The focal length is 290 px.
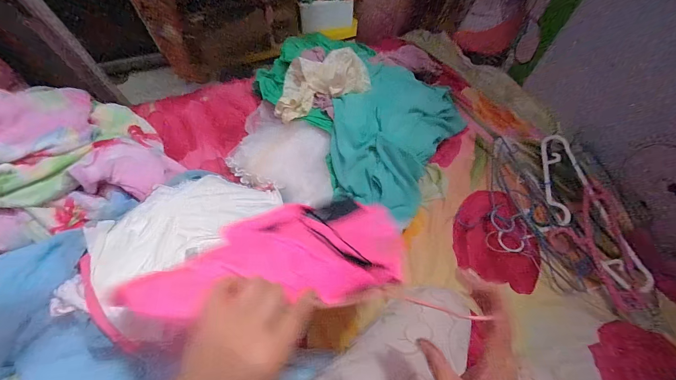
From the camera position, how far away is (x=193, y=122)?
2.600ft

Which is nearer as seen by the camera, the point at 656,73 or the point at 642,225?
the point at 656,73

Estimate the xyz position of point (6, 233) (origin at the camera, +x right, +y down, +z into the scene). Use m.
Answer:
(-0.681, 0.089, 0.602)

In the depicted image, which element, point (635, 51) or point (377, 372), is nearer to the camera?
point (377, 372)

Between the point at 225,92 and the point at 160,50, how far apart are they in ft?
3.218

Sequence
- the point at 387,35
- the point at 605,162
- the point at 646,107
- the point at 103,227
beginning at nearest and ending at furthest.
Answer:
the point at 103,227
the point at 646,107
the point at 605,162
the point at 387,35

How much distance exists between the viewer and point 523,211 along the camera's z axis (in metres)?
0.681

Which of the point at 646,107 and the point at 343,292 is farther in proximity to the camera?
the point at 646,107

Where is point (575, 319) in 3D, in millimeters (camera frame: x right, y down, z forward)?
(488, 267, 601)

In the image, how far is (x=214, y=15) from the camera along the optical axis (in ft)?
4.973

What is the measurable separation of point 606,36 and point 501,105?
0.244 meters

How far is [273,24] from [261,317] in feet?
5.929

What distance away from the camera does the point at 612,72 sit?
2.138 feet

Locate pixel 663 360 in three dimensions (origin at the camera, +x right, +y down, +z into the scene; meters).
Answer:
(0.590, 0.309, 0.531)

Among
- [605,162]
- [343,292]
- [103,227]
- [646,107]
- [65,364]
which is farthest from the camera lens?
[605,162]

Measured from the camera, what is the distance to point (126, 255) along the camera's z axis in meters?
0.475

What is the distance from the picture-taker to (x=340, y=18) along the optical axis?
170.0cm

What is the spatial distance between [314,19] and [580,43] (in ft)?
4.552

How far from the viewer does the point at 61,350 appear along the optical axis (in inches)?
17.60

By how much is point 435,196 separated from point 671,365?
50.8cm

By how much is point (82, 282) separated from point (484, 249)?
750 millimetres

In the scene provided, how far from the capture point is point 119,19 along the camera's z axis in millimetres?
1324

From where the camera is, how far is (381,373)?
0.452 m
